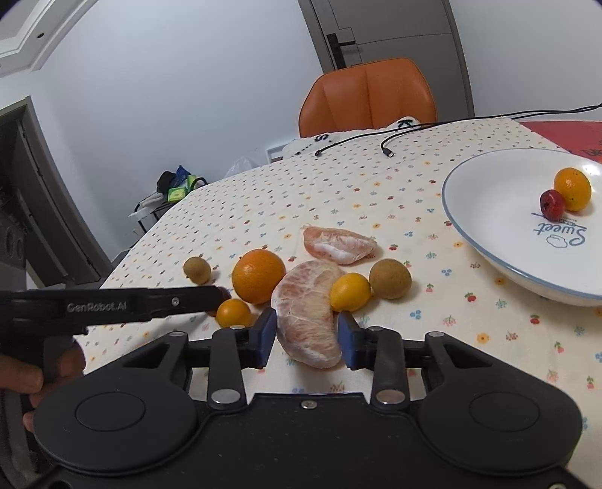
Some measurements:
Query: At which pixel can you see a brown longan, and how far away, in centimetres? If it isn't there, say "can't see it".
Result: column 389, row 278, 16.9 centimeters
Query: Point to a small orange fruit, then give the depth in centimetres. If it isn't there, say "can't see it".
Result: column 233, row 312, 17.5 centimeters
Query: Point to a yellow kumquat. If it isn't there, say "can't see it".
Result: column 350, row 290
